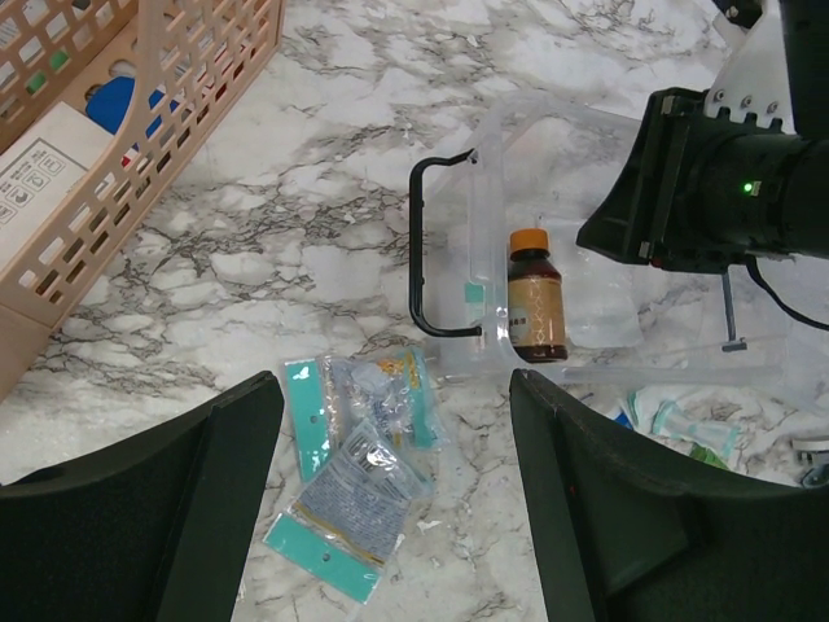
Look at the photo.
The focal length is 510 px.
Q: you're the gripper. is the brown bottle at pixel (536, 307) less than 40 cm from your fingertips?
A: Yep
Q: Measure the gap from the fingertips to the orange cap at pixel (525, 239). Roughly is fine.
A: 26 cm
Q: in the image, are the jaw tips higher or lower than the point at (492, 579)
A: Higher
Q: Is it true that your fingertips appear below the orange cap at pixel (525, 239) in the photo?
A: Yep
